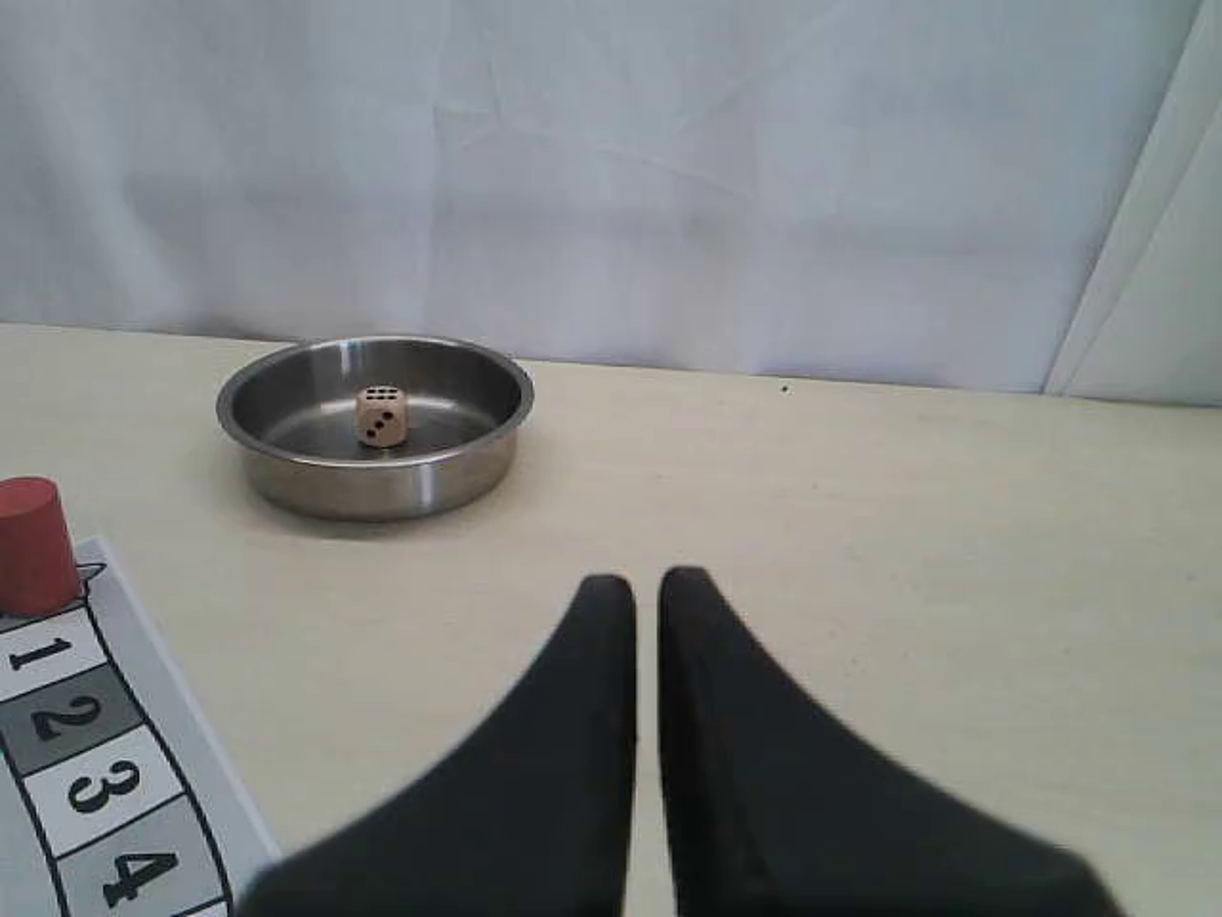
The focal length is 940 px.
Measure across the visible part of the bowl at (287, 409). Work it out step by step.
Real span ≈ 15.6 cm
Opposite edges: (224, 428), (518, 428)
Apparent span = 518 − 224 = 294 px
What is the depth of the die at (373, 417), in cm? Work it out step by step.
Real span ≈ 2.9 cm
Opposite edges: (356, 417), (405, 417)
Apparent span = 405 − 356 = 49 px
Depth = focal length × real span / apparent span = 940 × 2.9 / 49 = 55.6 cm
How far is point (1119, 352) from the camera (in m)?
0.683
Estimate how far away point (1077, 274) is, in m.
0.663
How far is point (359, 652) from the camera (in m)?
0.420
